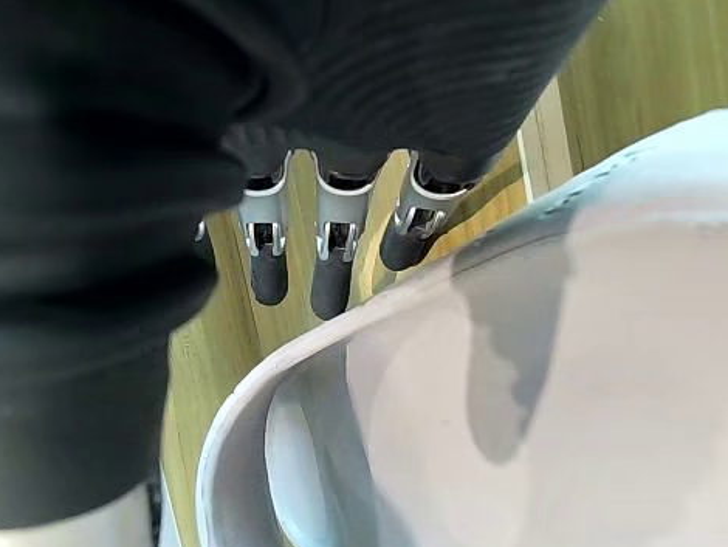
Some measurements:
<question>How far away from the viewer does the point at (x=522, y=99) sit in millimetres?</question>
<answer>Estimated at 80 mm.</answer>
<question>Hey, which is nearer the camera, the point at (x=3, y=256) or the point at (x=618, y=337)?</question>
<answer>Going with the point at (x=3, y=256).</answer>
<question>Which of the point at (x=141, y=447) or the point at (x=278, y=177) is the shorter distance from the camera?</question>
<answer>That's the point at (x=141, y=447).</answer>
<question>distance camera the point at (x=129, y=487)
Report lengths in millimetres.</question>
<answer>Depth: 55 mm.</answer>
